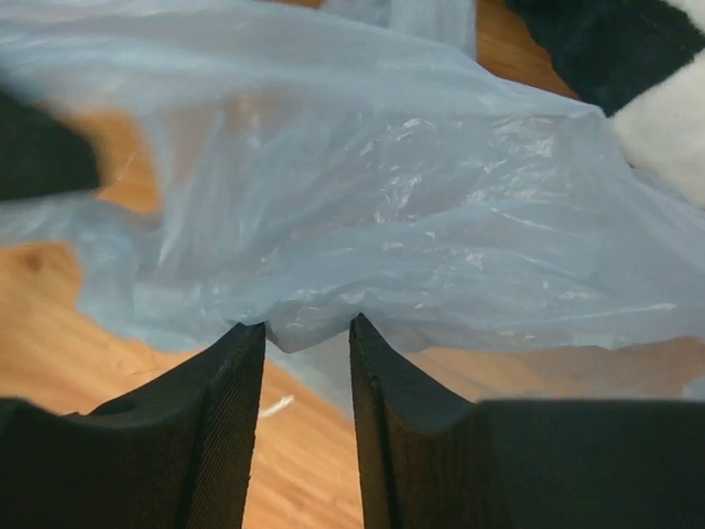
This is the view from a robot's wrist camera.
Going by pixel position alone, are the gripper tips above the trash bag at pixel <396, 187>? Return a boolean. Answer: false
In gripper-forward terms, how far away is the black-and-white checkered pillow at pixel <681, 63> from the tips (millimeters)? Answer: about 95 millimeters
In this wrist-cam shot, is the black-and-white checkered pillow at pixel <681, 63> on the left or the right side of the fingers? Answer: right
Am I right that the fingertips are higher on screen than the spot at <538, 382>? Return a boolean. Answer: true
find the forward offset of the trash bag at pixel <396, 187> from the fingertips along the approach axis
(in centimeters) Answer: about 5.1 centimeters
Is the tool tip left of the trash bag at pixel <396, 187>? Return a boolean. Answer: true
